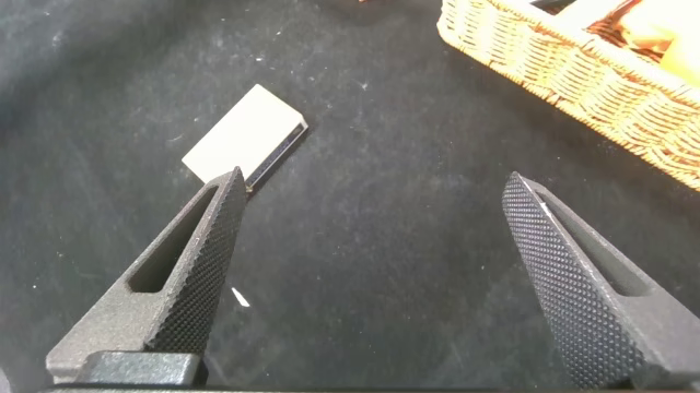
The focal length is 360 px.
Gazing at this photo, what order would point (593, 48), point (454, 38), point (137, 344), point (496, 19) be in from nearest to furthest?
point (137, 344), point (593, 48), point (496, 19), point (454, 38)

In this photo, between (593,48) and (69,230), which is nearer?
(593,48)

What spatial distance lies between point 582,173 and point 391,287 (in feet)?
0.520

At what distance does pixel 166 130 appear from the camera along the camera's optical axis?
345 mm

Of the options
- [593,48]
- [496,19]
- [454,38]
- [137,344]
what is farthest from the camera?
[454,38]

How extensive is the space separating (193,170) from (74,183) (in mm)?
143

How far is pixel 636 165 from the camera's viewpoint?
0.245 metres

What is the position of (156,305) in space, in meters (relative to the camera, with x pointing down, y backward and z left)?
(0.023, -0.076, 0.041)

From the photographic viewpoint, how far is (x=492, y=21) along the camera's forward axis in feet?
0.847

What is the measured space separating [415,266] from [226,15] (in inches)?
13.38

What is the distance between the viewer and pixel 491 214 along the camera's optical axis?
253mm

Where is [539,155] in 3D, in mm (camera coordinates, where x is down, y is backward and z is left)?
(-33, -261, -142)

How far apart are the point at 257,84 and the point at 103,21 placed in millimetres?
274

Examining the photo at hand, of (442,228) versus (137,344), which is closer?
(137,344)

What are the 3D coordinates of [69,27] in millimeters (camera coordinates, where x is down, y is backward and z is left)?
(-216, -439, 348)

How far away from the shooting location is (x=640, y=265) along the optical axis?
0.733ft

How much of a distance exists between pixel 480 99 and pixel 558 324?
0.235m

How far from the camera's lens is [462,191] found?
0.264 metres

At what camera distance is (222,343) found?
0.262 m

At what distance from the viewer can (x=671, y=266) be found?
22.0 centimetres

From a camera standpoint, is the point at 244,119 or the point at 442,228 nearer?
the point at 442,228

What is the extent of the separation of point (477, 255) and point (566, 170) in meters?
0.090

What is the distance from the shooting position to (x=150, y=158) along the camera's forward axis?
0.337m
